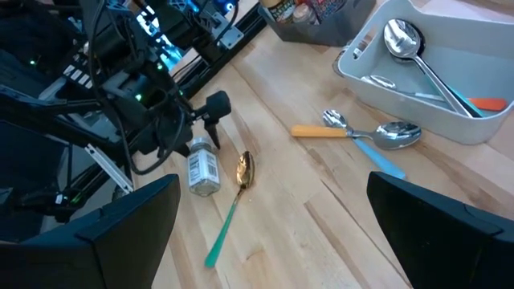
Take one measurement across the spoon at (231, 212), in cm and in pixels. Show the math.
Real size ≈ 19.3 cm
Edge pixels: (213, 266), (251, 154)
Size in the image = √((251 − 213)² + (266 − 154)²) = 118 px
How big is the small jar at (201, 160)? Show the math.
Real size ≈ 11.5 cm
Edge pixels: (198, 138), (206, 195)
Size in the image = √((206 − 198)² + (195 − 138)²) = 58 px
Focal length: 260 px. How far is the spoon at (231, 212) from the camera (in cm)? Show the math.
Distance = focal length × real size / size in the image = 260 × 19.3 / 118 = 42.5 cm
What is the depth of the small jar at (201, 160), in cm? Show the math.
Distance = focal length × real size / size in the image = 260 × 11.5 / 58 = 51.6 cm
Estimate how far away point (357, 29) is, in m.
0.463
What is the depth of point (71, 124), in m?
0.582
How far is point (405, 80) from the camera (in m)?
0.381
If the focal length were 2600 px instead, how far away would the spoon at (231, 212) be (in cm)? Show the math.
Distance = focal length × real size / size in the image = 2600 × 19.3 / 118 = 425.3 cm
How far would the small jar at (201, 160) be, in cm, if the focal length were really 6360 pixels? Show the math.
Distance = focal length × real size / size in the image = 6360 × 11.5 / 58 = 1261.0 cm
